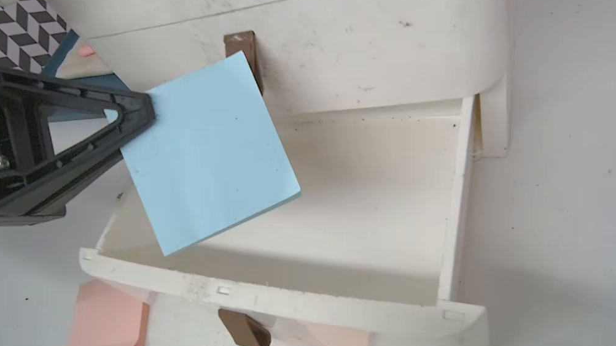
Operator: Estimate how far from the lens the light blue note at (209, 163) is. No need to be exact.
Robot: approximately 21 cm
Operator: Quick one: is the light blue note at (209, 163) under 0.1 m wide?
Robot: yes
